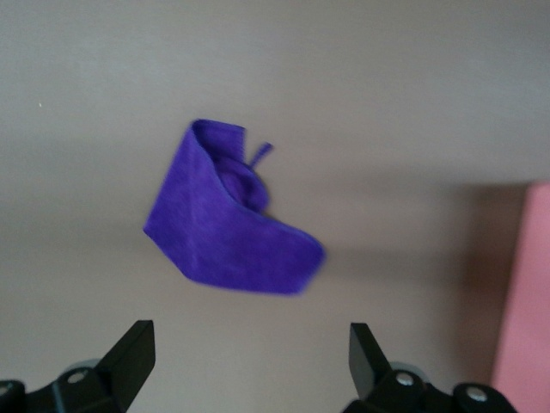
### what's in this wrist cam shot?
A crumpled purple cloth lies on a pale grey surface between two black gripper fingers, with part of a pink object at the right edge.

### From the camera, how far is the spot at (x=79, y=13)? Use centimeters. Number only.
30.7

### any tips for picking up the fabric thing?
pinch a raised fold, then lift

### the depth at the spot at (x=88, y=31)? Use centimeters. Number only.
31.1

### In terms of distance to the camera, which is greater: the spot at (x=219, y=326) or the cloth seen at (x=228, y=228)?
spot at (x=219, y=326)

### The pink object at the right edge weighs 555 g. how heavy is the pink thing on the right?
It weighs 555 g.

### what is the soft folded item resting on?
a pale, plain surface

